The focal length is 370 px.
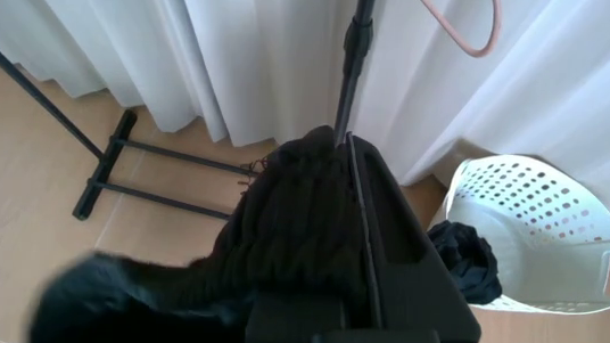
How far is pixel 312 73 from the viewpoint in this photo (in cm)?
85.3

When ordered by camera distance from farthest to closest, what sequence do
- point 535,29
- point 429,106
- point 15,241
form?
point 15,241, point 429,106, point 535,29

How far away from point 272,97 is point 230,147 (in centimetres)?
33.4

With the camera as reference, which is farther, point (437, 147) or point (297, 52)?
point (437, 147)

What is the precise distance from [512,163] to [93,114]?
4.499ft

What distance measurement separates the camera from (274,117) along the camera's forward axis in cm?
111.4

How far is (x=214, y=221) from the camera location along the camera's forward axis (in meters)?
1.179

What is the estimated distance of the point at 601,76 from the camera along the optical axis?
1.981 ft

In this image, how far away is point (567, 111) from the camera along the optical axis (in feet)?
2.325

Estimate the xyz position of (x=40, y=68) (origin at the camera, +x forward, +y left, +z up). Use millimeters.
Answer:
(1262, 920, 357)

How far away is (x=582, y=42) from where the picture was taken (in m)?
0.564

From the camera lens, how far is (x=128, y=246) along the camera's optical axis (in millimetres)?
1138

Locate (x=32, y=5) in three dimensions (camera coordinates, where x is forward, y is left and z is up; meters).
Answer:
(0.942, 0.711, 0.434)

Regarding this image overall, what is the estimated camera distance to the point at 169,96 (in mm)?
1118

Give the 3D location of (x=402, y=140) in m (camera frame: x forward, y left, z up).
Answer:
(1.045, -0.280, 0.088)

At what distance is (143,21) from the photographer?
2.824ft

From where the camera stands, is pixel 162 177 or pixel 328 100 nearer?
pixel 328 100

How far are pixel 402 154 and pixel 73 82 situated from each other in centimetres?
113.0

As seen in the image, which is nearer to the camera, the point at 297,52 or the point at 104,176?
the point at 297,52

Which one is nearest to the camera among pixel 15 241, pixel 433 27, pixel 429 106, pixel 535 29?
pixel 535 29

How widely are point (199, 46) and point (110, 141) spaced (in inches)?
25.23

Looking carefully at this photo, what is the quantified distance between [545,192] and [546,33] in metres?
0.584

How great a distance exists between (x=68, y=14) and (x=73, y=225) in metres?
0.633
